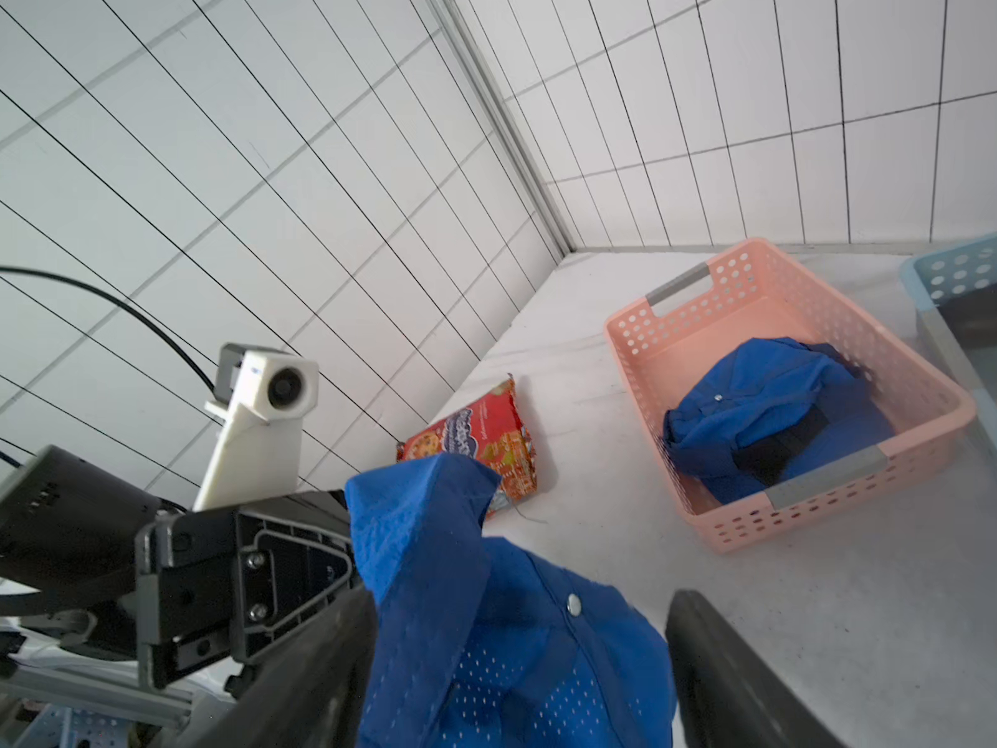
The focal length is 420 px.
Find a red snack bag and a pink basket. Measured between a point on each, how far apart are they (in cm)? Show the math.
Red snack bag: pixel (483, 432), depth ~ 62.0 cm
Pink basket: pixel (766, 297), depth ~ 53.6 cm
Offset across the image ~ 40.8 cm
Depth offset = 62.0 - 53.6 = 8.4 cm
Total distance = sqrt(offset across the image**2 + depth offset**2) = sqrt(40.8**2 + 8.4**2) = 41.7 cm
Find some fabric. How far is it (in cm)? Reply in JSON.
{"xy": [779, 411], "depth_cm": 37.1}
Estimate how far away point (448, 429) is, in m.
0.67
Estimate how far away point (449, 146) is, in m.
0.75
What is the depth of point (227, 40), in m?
0.54
